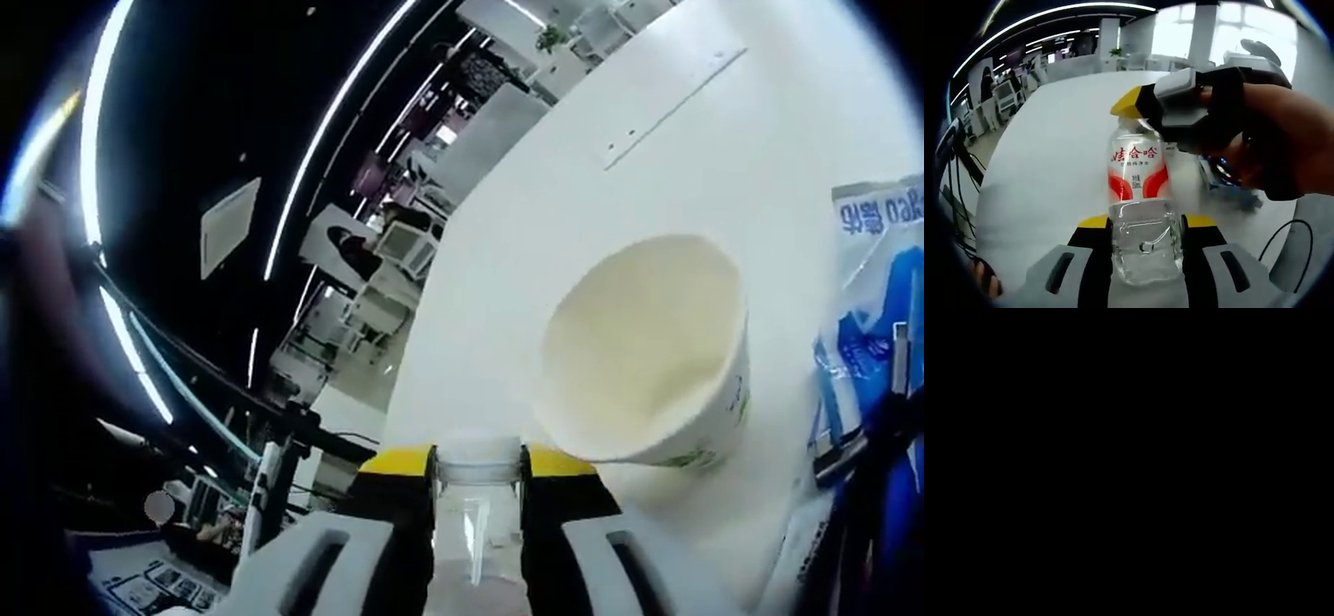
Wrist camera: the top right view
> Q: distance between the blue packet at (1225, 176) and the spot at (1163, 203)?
About 13.2 centimetres
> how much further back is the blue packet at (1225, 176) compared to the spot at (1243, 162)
About 9.1 centimetres
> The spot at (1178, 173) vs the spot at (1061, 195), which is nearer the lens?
The spot at (1061, 195)
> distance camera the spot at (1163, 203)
About 9.0 centimetres
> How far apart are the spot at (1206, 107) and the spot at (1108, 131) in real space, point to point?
About 21.6 centimetres
